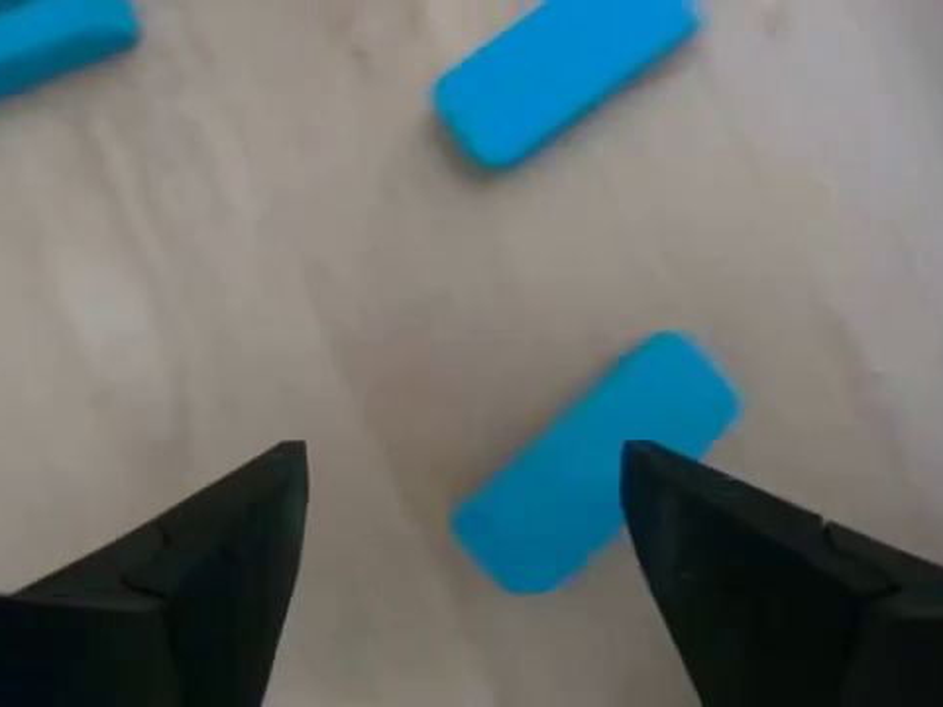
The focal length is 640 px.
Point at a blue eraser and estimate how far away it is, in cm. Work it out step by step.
Location: (531, 527)
Edge pixels: (485, 568), (712, 362)
Span in pixels = √((712 - 485)² + (568 - 362)²) = 307 px
Physical span ≈ 6.0 cm
Depth = focal length × physical span / span in pixels = 640 × 6.0 / 307 = 12.5 cm
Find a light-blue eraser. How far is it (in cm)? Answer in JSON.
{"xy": [580, 46], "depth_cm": 12.5}
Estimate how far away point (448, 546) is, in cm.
13.0
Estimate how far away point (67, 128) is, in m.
0.13
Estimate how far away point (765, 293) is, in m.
0.13
